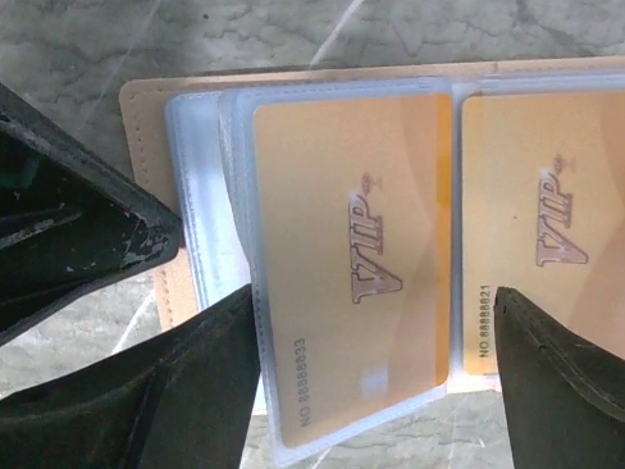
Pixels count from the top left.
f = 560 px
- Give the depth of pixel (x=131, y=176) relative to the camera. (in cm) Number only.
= 16.5
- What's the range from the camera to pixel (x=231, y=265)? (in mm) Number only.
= 162
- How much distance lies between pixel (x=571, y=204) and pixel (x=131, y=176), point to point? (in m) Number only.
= 0.125
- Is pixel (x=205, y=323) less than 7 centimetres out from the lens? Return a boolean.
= false
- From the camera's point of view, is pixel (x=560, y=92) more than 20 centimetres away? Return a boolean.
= false
